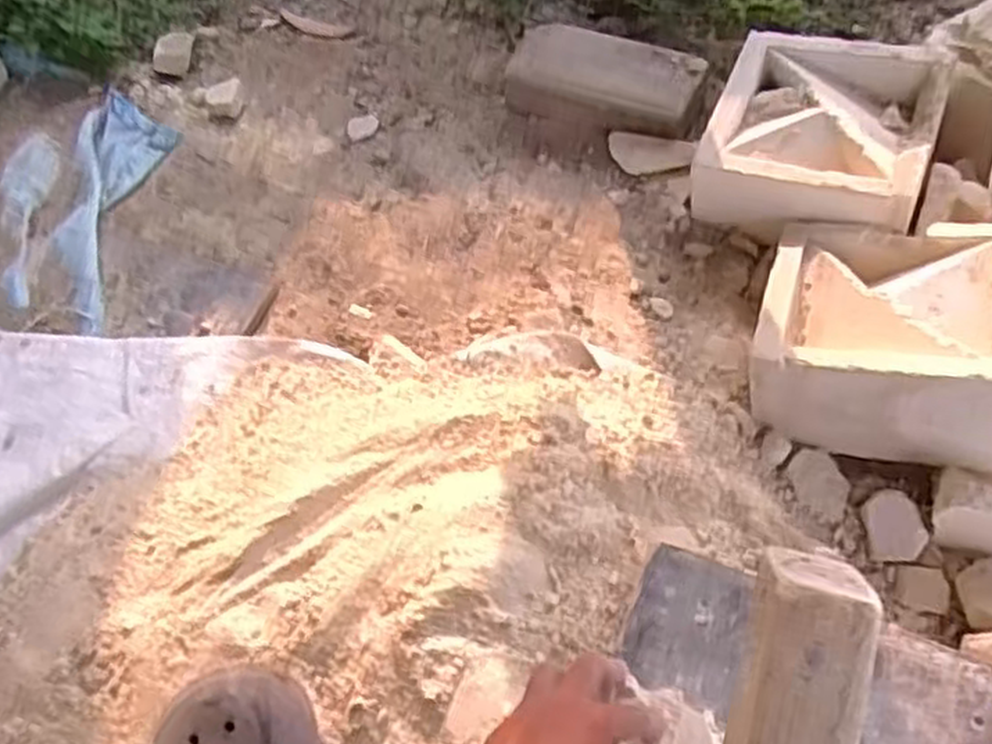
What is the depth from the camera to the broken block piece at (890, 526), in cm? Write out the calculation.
Edge pixels: (895, 489), (895, 563)
True size parallel to the image plane: about 5.8 cm
Size in the image = 563 - 489 = 74 px
Focal length: about 890 px
Depth = focal length * true size / size in the image = 890 * 5.8 / 74 = 69.8 cm
